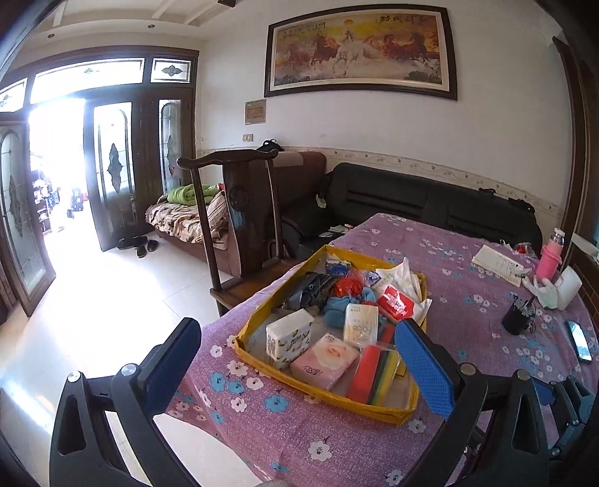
<question>For the log: distance between the red pack seen at column 397, row 302 and the white tissue pack seen at column 288, row 337?</question>
<answer>203 mm</answer>
<question>For the log: distance between the yellow tray seen at column 247, row 330 and the dark wooden chair seen at column 240, row 210?</question>
<answer>685 mm</answer>
<question>What distance separates the white tissue pack seen at column 288, row 337 from the camera?</question>
<answer>233 mm</answer>
<question>How wide is the white tissue pack seen at column 288, row 337 from the gripper's point of view?</question>
<answer>60 mm</answer>
<question>depth check: the pink tissue pack seen at column 324, row 362 vs the dark wooden chair, which is farther</question>
<answer>the dark wooden chair</answer>
